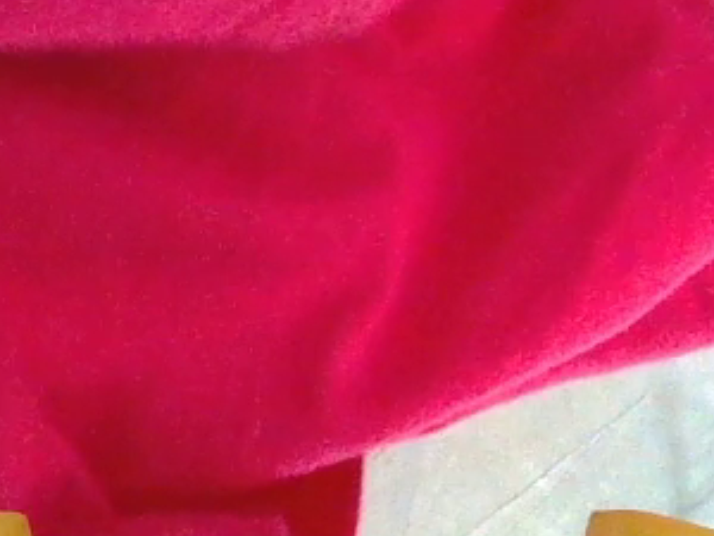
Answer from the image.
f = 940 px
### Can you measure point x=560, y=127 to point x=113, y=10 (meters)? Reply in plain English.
They're about 0.069 m apart.

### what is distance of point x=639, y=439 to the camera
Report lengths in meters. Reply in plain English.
Around 0.298 m.

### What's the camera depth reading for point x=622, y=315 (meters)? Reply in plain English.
I'd say 0.132 m.

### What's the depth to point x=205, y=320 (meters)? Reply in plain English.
I'd say 0.124 m.

